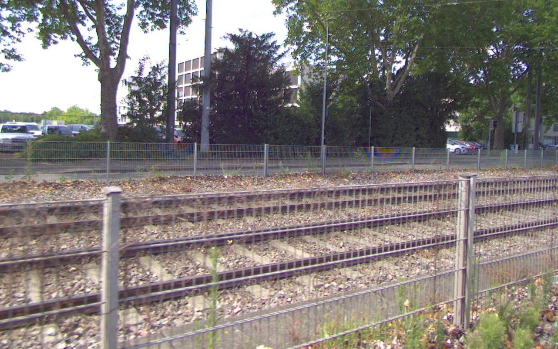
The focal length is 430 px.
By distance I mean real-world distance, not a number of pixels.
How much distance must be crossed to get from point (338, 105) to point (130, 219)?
27908 mm

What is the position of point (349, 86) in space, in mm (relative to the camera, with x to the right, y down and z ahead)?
(5494, -6564, 33726)

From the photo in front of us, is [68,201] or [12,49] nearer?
[68,201]

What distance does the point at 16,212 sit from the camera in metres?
7.32

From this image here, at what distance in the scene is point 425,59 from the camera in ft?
126

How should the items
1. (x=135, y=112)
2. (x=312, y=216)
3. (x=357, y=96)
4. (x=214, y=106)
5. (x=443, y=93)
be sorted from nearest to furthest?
(x=312, y=216)
(x=135, y=112)
(x=214, y=106)
(x=357, y=96)
(x=443, y=93)

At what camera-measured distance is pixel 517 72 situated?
1578 inches

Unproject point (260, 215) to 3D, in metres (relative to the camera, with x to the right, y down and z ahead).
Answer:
(-0.37, 0.78, 8.61)

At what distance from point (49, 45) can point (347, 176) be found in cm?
2139

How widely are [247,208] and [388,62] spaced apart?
26117mm

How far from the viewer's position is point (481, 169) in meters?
21.0

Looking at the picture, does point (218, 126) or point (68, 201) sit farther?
point (218, 126)

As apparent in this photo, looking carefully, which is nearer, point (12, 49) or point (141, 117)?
point (12, 49)

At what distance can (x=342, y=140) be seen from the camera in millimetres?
29635

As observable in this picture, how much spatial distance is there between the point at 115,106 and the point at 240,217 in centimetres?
1485

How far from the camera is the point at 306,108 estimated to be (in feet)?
90.5

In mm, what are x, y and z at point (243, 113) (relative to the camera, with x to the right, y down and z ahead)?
(-2039, -3387, 24455)

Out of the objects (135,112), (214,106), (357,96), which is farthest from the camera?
(357,96)

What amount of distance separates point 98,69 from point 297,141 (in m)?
12.8

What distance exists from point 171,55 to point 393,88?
17237 mm

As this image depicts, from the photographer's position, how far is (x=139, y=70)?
2081 cm

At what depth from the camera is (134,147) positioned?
2078 centimetres

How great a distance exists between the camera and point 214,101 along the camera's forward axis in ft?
79.2
